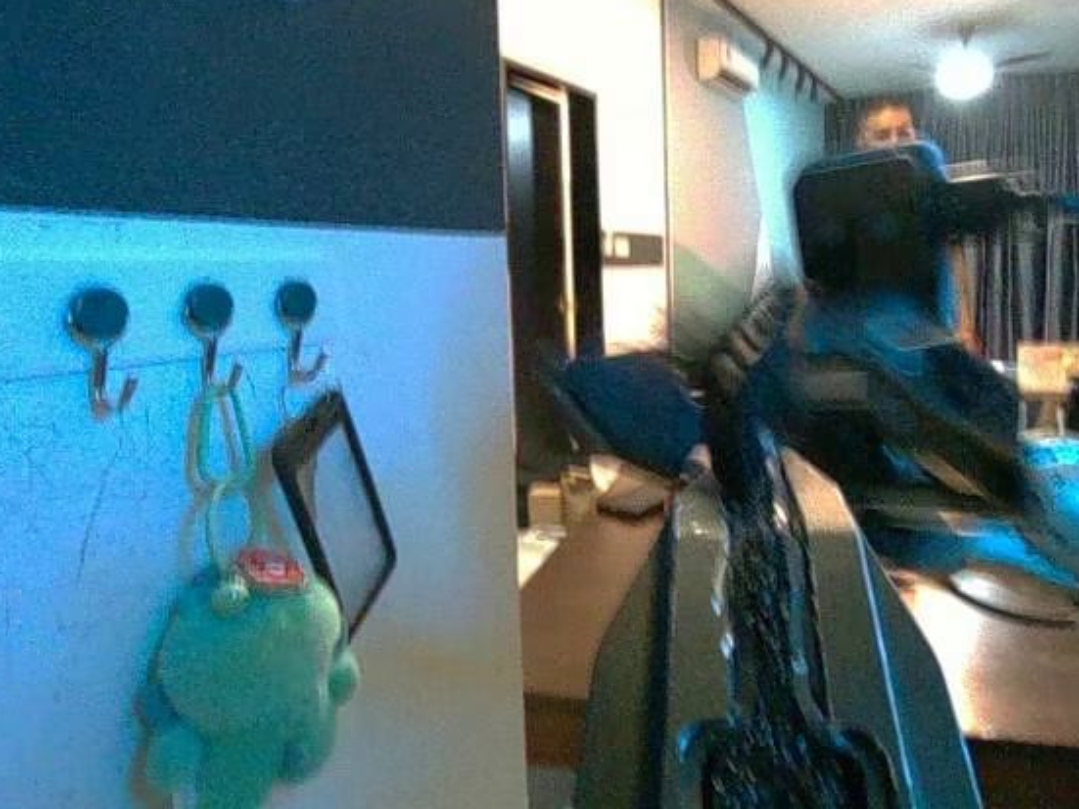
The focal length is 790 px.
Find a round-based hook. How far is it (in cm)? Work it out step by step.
Location: (96, 320)
Edge pixels: (94, 288), (108, 416)
Apparent size = √((108 - 94)² + (416 - 288)²) = 129 px
Actual size ≈ 4.4 cm
Distance = focal length × actual size / apparent size = 790 × 4.4 / 129 = 26.9 cm
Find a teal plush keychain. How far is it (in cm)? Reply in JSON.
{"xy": [253, 670], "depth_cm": 28.5}
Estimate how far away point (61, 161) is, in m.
0.27
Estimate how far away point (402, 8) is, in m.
0.42
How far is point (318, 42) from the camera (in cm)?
37.0
